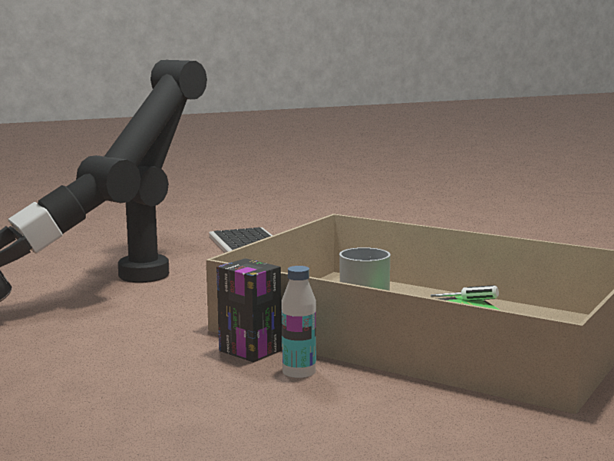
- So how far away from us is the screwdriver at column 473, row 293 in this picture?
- About 1.49 metres from the camera.
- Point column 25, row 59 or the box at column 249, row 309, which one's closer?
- The box at column 249, row 309, by the look of it.
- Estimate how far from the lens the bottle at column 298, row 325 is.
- Roughly 1.25 metres.
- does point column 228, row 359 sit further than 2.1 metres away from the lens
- no
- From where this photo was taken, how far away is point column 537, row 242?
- I'd estimate 1.54 metres.
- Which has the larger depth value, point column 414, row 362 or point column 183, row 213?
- Probably point column 183, row 213.
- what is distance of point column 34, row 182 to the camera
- Approximately 2.78 metres.
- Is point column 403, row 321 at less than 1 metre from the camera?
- no
